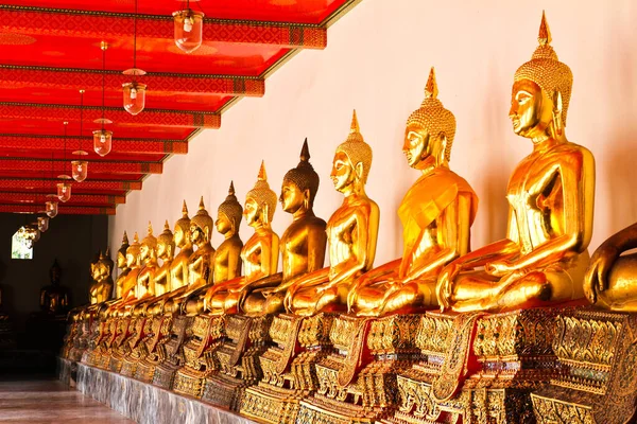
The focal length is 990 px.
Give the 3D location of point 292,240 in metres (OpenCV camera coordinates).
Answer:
(-0.16, 0.18, 6.27)

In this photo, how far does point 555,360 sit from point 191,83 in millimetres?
6174

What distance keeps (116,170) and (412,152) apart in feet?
32.3

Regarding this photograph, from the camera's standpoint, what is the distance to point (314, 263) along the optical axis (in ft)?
20.6

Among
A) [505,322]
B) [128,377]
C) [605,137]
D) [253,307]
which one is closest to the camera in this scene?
[505,322]

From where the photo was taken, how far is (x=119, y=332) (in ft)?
37.1

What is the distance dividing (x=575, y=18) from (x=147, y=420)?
5387mm

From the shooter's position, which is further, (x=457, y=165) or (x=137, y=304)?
(x=137, y=304)

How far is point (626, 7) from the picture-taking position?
3984 mm

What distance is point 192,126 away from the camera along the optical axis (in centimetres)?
1063

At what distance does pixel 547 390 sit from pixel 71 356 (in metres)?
12.1

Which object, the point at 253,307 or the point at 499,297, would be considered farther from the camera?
the point at 253,307

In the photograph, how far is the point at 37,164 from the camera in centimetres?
1402

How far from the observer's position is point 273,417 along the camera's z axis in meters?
5.44

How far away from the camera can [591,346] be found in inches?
120

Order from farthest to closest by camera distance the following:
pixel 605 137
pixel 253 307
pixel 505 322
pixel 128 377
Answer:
pixel 128 377
pixel 253 307
pixel 605 137
pixel 505 322

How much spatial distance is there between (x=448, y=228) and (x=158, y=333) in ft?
15.7

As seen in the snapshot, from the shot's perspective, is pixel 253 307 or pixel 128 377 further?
pixel 128 377

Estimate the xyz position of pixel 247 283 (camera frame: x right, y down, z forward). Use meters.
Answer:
(-0.49, 0.50, 6.91)

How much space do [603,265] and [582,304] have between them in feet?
1.43

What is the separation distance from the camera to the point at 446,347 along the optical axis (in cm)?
383

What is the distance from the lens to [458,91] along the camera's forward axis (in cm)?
545

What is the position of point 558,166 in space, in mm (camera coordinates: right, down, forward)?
(919, -173, 3781)
